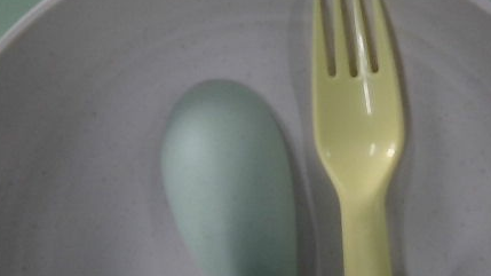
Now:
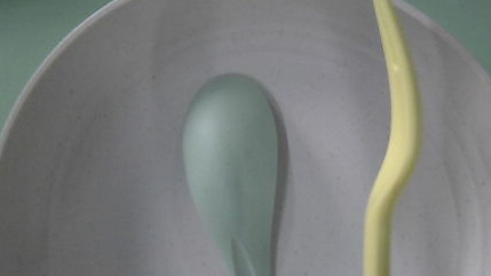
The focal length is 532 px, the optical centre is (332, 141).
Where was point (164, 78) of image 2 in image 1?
[134, 85]
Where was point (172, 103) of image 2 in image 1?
[145, 117]
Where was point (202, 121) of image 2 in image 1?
[183, 142]
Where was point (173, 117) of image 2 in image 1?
[147, 135]
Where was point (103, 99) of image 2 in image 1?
[56, 112]
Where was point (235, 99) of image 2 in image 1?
[225, 112]
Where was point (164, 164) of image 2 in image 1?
[137, 194]
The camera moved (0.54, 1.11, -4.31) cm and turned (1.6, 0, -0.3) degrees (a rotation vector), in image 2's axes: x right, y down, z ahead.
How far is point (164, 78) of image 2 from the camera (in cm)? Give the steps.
In image 1: (134, 85)
Lens distortion: small
Without the rotation = (134, 85) rotated by (-1.6, 0, 0.3) degrees = (135, 99)
Shift in x = 135 - 164 = -29 px
Pixels from centre = 135 - 332 = -197 px
Depth = (focal length * move right - pixels from centre * move ahead) / shift = (532 * 0.54 - (-197) * (-4.31)) / (-29) = (287.28 - 849.07) / (-29) = -561.79 / (-29) = 19.4 cm
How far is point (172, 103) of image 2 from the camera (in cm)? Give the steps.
In image 1: (145, 117)
Lens distortion: small
Without the rotation = (145, 117) rotated by (-1.6, 0, 0.3) degrees = (145, 131)
Shift in y = 131 - 103 = 28 px
Pixels from centre = 131 - 141 = -10 px
Depth = (focal length * move down - pixels from centre * move ahead) / shift = (532 * 1.11 - (-10) * (-4.31)) / 28 = (590.52 - 43.1) / 28 = 547.42 / 28 = 19.6 cm
